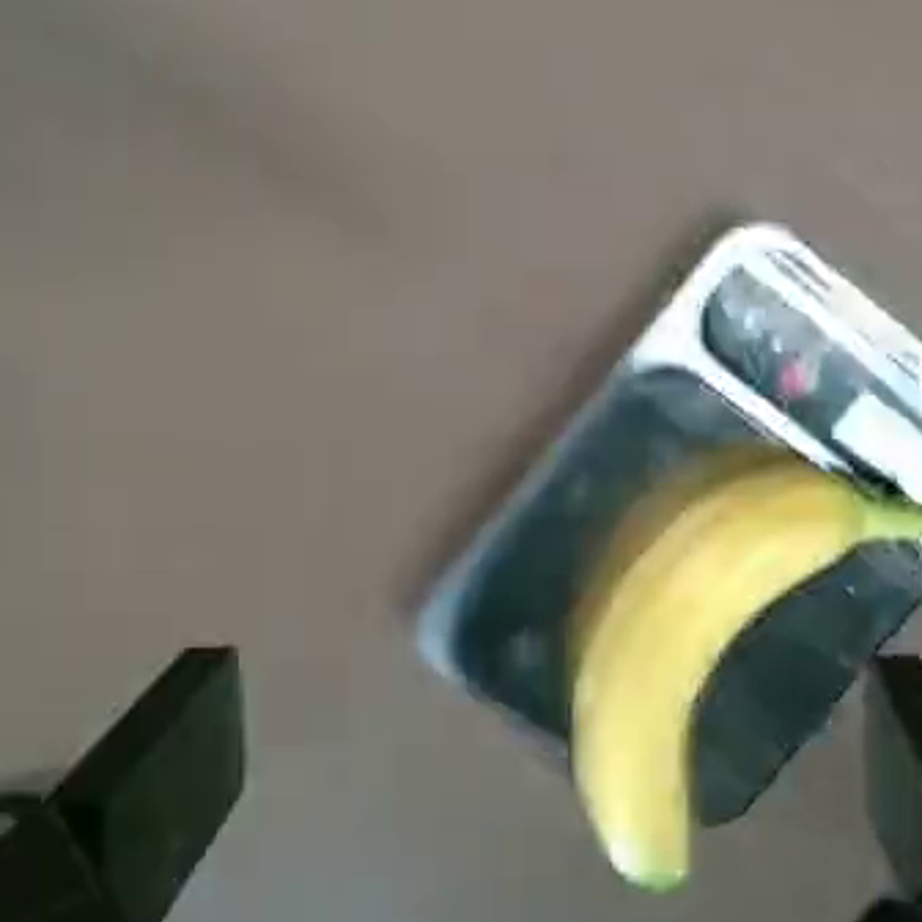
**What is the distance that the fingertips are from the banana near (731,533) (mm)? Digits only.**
192

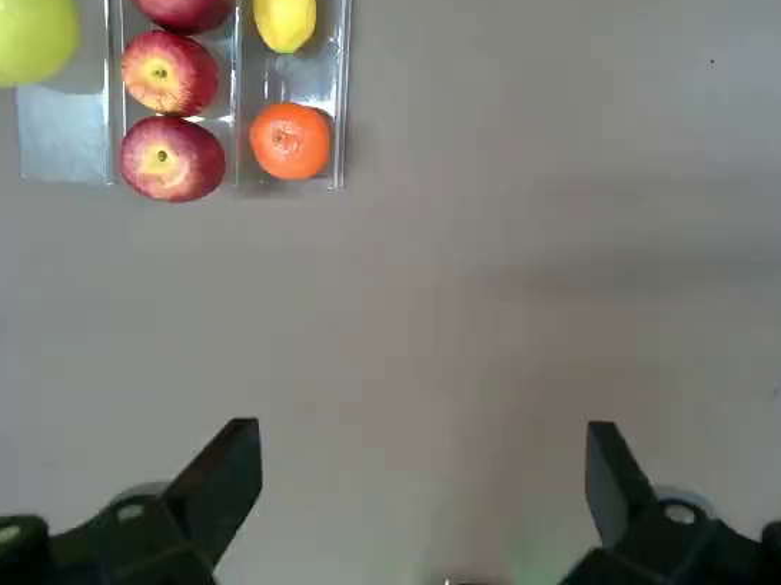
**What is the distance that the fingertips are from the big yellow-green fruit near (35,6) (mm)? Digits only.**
432

